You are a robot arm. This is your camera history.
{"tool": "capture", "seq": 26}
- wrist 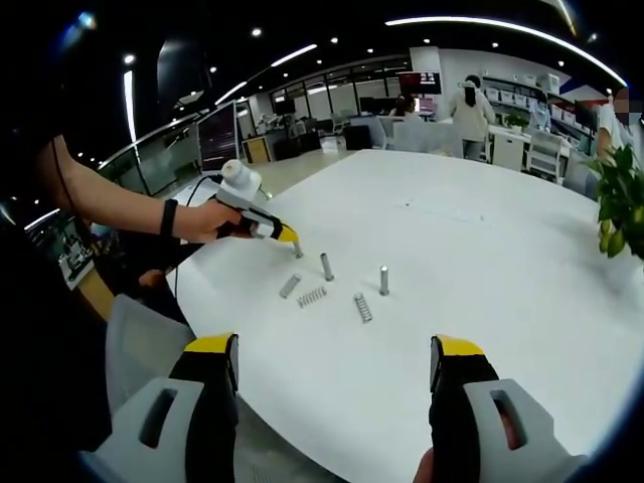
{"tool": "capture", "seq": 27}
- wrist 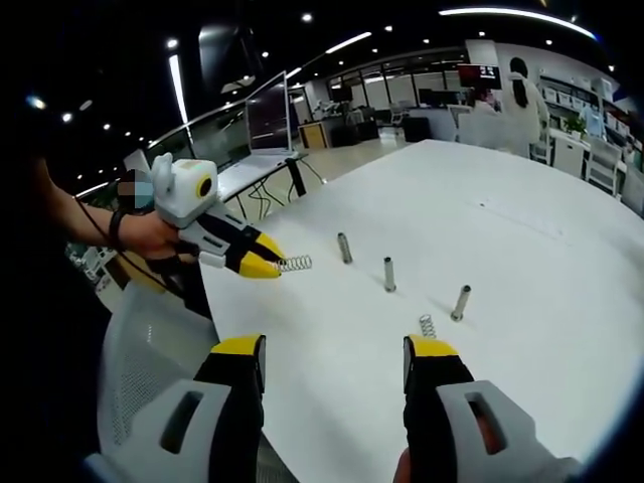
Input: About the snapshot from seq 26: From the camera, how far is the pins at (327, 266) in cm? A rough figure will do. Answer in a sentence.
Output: I'd estimate 38 cm.
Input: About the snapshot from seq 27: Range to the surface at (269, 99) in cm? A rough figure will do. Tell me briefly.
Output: About 51 cm from the camera.
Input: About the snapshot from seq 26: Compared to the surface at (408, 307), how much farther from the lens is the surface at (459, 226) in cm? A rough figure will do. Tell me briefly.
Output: Close to 13 cm.
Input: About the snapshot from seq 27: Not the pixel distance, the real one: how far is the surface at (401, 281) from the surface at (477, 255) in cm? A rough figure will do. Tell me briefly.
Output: ~15 cm
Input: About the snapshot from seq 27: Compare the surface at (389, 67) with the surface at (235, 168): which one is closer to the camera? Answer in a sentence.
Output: The surface at (235, 168) is closer to the camera.
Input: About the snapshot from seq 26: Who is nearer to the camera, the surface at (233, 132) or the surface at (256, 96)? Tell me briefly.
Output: Going with the surface at (233, 132).
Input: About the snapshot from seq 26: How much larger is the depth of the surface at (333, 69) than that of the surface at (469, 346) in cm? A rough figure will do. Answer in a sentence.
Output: Depth difference is 437 cm.
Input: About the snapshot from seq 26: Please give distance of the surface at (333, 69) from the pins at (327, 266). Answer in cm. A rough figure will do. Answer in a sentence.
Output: The distance is about 644 cm.
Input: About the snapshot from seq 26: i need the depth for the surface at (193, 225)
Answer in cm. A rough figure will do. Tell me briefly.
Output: Close to 29 cm.
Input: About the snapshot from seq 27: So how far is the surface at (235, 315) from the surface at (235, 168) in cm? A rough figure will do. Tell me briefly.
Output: 53 cm or so.
